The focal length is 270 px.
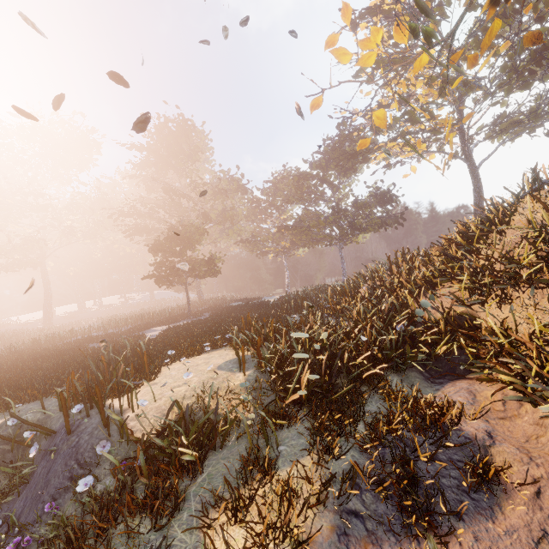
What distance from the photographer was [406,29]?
27.0ft

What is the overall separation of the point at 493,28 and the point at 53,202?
84.8 meters

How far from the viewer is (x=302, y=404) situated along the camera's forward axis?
20.1 ft

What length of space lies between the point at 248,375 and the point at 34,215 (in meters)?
69.0

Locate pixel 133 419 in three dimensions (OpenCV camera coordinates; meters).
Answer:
(-3.25, 3.32, 6.31)

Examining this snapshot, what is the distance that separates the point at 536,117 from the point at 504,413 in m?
29.0

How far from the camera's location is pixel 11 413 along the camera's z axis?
6.03 meters

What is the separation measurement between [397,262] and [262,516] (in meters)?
14.3

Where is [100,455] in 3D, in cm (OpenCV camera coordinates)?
(-344, 359, 543)

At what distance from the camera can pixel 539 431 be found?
4.91m

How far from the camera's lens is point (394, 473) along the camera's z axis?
425cm

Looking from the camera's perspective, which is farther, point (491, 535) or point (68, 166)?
point (68, 166)

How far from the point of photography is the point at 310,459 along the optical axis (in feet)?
15.8

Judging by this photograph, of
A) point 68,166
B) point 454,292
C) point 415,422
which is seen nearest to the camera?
point 415,422

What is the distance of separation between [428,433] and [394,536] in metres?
1.73

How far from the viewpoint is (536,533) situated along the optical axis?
11.4ft

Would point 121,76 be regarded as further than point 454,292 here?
No

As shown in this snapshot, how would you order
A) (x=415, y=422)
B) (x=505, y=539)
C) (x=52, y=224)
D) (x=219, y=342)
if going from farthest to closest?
1. (x=52, y=224)
2. (x=219, y=342)
3. (x=415, y=422)
4. (x=505, y=539)

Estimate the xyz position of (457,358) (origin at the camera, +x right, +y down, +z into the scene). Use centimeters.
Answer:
(513, 237, 768)

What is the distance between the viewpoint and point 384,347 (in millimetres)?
7316

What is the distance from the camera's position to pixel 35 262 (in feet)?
146

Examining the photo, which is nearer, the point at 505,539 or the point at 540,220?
the point at 505,539

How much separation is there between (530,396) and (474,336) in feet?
8.87
